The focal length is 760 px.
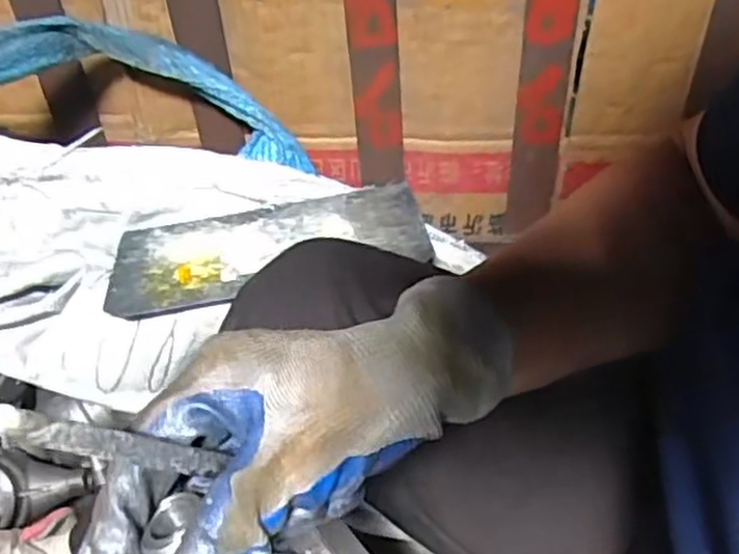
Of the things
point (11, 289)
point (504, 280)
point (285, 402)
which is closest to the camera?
point (285, 402)

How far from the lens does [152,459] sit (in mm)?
244

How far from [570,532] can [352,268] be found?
0.641 ft

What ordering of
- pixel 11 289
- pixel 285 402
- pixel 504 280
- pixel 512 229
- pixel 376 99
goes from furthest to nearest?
pixel 512 229 → pixel 376 99 → pixel 11 289 → pixel 504 280 → pixel 285 402

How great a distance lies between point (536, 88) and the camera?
2.024 feet

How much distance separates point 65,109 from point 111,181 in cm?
14.1

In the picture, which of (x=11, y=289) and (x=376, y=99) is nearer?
(x=11, y=289)

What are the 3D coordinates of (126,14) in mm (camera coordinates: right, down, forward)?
(-187, -203, 582)

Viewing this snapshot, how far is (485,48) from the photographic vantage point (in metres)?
0.60

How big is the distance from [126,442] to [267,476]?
0.151ft

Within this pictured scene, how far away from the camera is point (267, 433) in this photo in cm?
25.3

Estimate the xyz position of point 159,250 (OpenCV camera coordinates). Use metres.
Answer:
(-0.162, -0.020, 0.584)

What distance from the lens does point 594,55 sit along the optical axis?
584 mm

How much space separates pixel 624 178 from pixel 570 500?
0.584 ft

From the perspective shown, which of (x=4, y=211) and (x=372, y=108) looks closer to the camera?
(x=4, y=211)

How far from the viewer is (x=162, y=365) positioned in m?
0.58

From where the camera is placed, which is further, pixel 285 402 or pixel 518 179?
pixel 518 179

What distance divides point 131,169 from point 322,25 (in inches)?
7.34

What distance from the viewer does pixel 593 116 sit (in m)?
0.63

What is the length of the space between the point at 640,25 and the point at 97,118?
46.4 centimetres

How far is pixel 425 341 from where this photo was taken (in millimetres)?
281

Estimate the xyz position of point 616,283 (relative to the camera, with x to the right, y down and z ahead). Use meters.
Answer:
(0.100, 0.003, 0.308)

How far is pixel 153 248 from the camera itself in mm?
586
